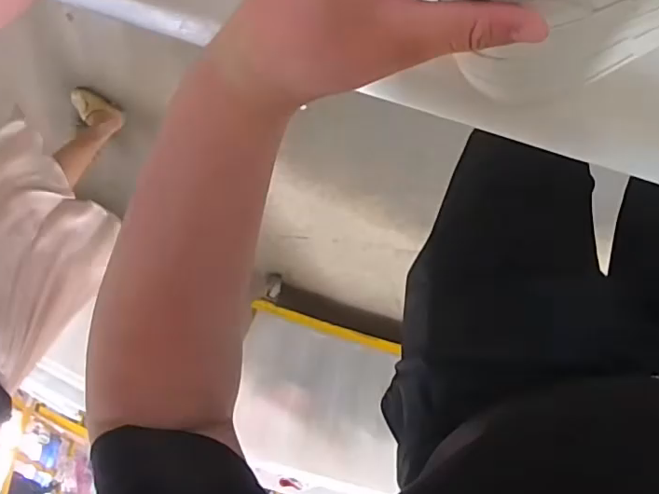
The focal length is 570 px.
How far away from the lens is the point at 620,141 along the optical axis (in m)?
0.349

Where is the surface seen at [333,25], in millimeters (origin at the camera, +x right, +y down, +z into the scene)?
(-2, -83, 209)

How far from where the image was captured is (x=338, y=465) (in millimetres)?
2318

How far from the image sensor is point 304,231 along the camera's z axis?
210.5cm

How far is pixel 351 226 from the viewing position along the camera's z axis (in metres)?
1.971

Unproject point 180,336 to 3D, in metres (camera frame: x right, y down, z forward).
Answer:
(-0.083, 0.048, 0.299)

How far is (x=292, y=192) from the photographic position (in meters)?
1.947

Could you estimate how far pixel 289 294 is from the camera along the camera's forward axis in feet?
8.021

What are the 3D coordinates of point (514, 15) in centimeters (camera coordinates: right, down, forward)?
(6.8, -9.0, 20.0)

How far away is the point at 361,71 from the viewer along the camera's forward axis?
22.9cm

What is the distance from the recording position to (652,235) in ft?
1.716

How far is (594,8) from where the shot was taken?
212 millimetres
